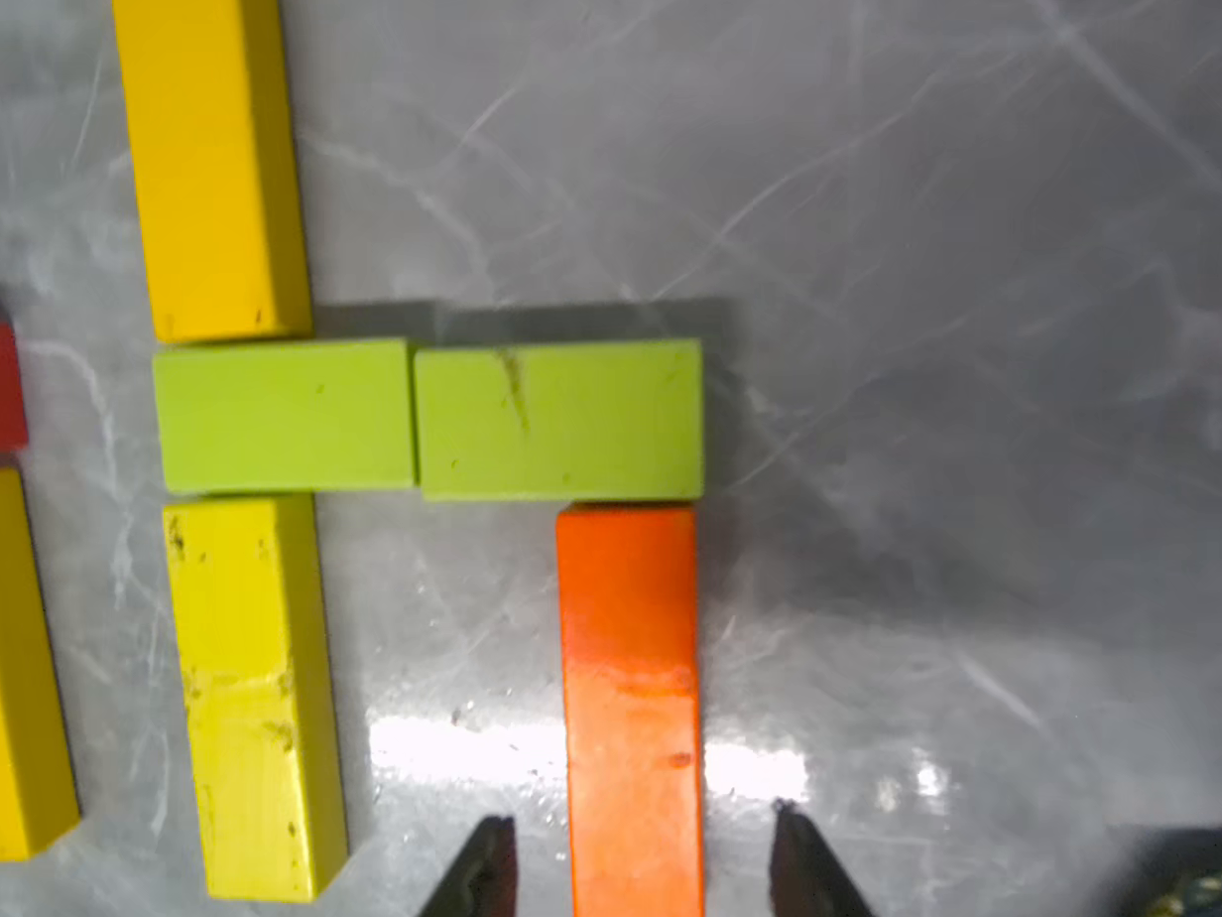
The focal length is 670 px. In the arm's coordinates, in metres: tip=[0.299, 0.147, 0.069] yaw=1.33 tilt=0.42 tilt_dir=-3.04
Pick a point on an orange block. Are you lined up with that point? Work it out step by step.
Orange block: at (627, 678)
Where the gripper would land: (651, 720)
Error right in the picture ≈ -0.005 m
Error up in the picture ≈ 0.008 m
Picture right, in the arm's axes = (cos(yaw), sin(yaw)) = (cos(1.33), sin(1.33)) = (0.238, 0.971)
Picture up, in the arm's axes = (-sin(yaw), cos(yaw)) = (-0.971, 0.238)
Move = error right × picture right + error up × picture up = -0.005 × (0.238, 0.971) + 0.008 × (-0.971, 0.238) = (-0.009, -0.003) m
Target = tip + move = (0.299, 0.147) + (-0.009, -0.003) = (0.290, 0.144) m
Distance to move = √((-0.009)² + (-0.003)²) = 0.009 m
Lined up (within 0.02 m)? 0.009 < 0.02, so yes
